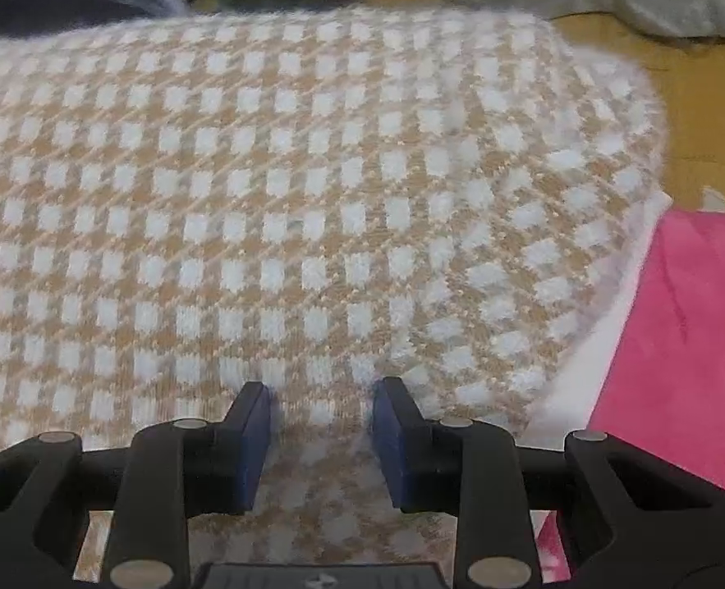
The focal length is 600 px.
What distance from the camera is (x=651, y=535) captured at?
6.2 centimetres

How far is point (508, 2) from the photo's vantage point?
940 millimetres

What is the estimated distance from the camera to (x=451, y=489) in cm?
9.0

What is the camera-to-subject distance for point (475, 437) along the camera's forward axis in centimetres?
9.1

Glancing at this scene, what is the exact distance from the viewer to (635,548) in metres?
0.06

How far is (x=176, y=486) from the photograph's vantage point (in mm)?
73

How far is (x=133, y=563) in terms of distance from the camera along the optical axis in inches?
2.29

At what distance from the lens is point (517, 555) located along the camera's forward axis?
0.205 feet
